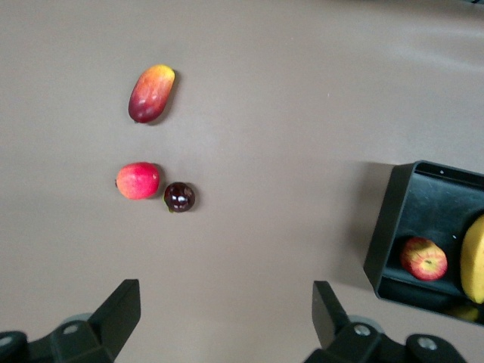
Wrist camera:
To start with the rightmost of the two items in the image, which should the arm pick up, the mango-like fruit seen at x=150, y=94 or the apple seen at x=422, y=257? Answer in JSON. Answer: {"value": "the apple"}
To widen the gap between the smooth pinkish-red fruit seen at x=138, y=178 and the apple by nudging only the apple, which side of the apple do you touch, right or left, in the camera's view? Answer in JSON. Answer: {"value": "left"}
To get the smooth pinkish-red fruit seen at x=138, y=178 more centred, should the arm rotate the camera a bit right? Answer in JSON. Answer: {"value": "no"}
